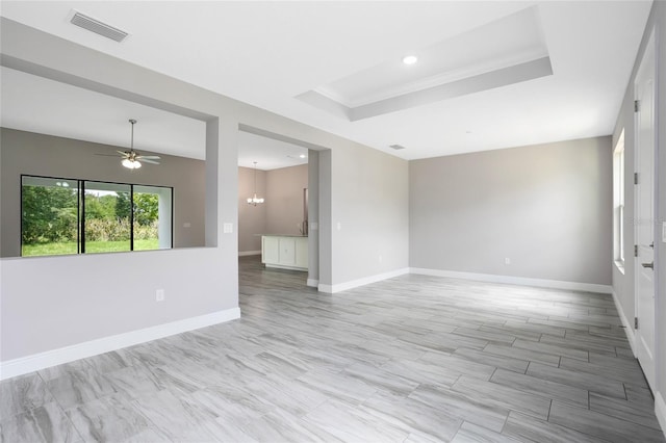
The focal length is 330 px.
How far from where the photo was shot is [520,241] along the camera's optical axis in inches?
250

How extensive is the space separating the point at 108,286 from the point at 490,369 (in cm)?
347

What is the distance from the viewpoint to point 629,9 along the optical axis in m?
2.29

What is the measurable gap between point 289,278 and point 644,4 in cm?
635

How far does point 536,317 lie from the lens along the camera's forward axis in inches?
163

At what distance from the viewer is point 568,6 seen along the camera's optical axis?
89.7 inches

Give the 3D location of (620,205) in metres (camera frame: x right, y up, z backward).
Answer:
(4.30, 0.24, -4.93)

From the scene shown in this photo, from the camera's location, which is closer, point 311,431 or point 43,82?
point 311,431

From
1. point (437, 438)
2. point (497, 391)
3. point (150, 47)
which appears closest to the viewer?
point (437, 438)

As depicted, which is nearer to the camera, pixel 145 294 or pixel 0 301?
pixel 0 301

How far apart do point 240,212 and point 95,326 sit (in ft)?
25.6

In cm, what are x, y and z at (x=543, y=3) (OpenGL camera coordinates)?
(145, 150, -227)

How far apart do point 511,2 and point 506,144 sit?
4417 millimetres

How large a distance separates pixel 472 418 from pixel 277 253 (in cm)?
676

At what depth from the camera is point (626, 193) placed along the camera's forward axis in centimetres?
333

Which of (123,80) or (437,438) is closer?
(437,438)

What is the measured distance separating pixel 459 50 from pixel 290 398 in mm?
3559

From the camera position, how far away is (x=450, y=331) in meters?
3.64

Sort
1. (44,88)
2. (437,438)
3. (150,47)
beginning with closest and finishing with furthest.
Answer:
(437,438)
(150,47)
(44,88)

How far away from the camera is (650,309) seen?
231cm

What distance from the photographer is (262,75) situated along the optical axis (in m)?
3.42

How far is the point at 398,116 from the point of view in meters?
4.68

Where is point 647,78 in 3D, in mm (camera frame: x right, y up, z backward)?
(2392, 1087, -2504)
